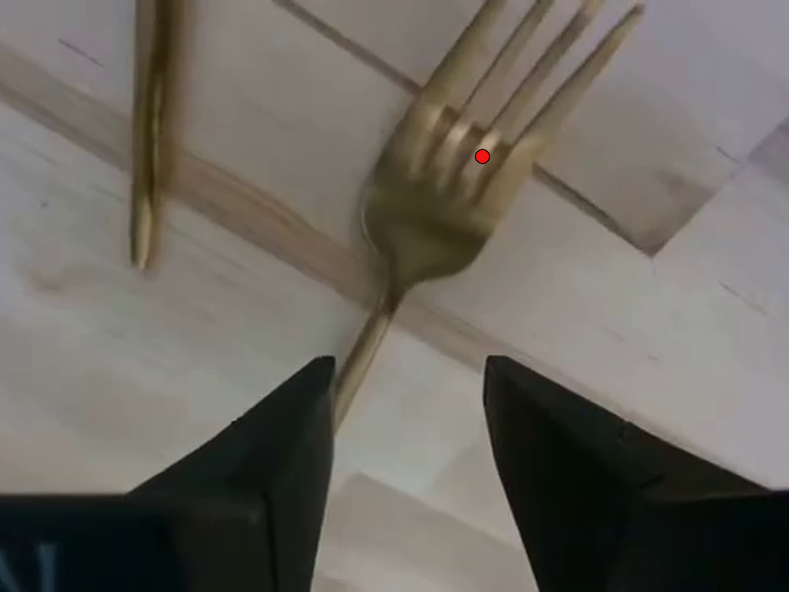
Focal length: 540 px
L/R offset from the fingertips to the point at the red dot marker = 0.01 m right.
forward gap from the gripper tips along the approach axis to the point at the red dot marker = 0.01 m.
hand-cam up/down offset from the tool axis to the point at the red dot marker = 0.04 m up.
